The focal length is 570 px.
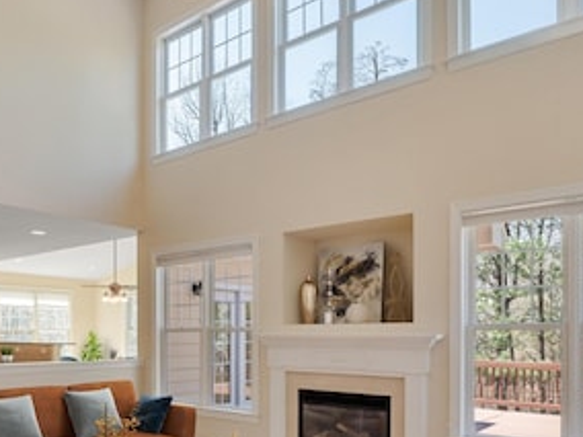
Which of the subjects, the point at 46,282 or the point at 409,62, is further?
the point at 46,282

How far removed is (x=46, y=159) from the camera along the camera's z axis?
5785 millimetres

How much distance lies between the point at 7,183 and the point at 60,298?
6.87 metres

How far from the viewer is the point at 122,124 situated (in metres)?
6.77

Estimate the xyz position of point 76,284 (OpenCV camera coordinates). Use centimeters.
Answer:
(-474, 144, 1189)

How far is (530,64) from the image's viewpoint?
182 inches

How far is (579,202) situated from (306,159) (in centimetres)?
227

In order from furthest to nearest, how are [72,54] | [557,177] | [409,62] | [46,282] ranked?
[46,282]
[72,54]
[409,62]
[557,177]

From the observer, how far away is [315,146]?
5589mm

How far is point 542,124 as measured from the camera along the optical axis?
452 cm

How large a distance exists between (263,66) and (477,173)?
97.6 inches

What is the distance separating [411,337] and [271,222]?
1813 millimetres

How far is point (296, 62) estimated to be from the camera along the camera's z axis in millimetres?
5993

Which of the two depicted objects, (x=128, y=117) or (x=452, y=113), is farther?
(x=128, y=117)

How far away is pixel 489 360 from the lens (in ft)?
15.0

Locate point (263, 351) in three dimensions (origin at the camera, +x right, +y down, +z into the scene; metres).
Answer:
(-0.29, 1.35, 5.63)

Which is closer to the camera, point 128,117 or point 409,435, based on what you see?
point 409,435

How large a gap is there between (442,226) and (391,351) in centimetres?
109

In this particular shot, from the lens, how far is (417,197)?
16.2 ft

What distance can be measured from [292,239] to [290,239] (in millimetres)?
31

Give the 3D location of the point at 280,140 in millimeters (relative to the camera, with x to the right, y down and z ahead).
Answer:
(-149, -739, 5819)

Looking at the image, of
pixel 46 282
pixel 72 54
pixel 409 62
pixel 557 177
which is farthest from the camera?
pixel 46 282

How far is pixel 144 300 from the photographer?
6.67m
